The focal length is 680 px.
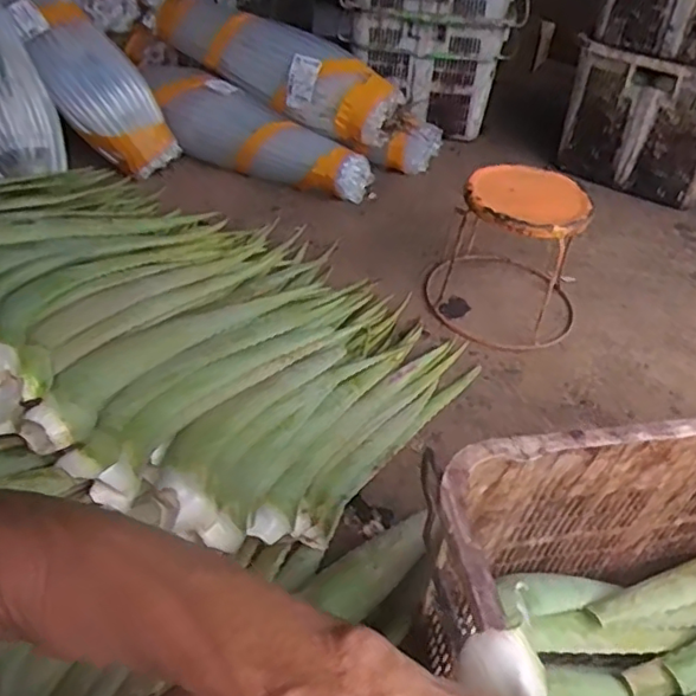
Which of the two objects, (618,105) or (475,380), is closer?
(475,380)

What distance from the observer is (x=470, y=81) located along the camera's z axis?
1.569 m

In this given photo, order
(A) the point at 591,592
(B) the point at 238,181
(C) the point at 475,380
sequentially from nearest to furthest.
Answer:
(A) the point at 591,592 < (C) the point at 475,380 < (B) the point at 238,181

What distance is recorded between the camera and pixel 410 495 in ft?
3.309

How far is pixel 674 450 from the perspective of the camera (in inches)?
28.49

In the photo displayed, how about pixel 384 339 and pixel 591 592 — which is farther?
pixel 384 339

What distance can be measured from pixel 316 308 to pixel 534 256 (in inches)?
23.35

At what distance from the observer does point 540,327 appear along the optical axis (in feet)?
4.057

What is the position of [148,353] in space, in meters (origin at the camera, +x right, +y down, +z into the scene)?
(-0.245, 0.007, 0.831)

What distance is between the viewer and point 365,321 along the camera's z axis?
1.159m

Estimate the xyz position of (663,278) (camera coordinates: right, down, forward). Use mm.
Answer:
(646, -142, 1385)

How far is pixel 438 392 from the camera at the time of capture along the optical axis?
3.639 feet

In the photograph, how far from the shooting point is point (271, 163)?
1340mm

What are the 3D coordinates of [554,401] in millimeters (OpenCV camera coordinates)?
(351, 92, 1151)

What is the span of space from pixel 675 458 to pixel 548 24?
1.653 m

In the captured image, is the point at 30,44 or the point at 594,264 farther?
the point at 594,264

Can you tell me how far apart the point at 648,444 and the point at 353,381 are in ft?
1.426

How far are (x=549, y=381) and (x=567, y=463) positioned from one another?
19.73 inches

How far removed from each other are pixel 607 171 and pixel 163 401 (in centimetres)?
121.3

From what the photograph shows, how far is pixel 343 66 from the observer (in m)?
1.325

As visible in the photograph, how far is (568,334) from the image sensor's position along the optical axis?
4.093 feet

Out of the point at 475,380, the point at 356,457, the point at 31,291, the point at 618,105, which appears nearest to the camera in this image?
the point at 31,291

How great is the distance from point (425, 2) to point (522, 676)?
146.8 centimetres
